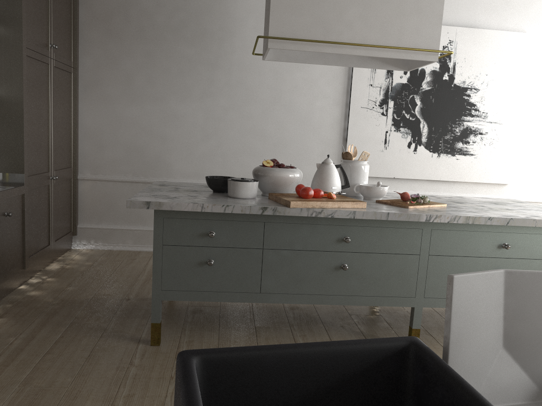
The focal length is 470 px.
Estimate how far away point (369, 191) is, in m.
2.586
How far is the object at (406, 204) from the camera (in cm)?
253.2
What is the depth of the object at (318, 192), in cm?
231.1
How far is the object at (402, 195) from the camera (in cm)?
255.8
